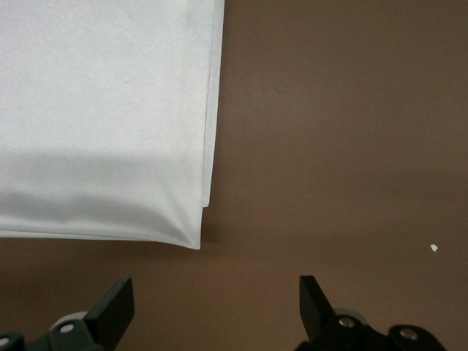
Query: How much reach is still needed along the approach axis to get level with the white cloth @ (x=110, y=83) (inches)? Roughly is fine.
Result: 5
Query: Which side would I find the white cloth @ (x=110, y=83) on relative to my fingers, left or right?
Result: left
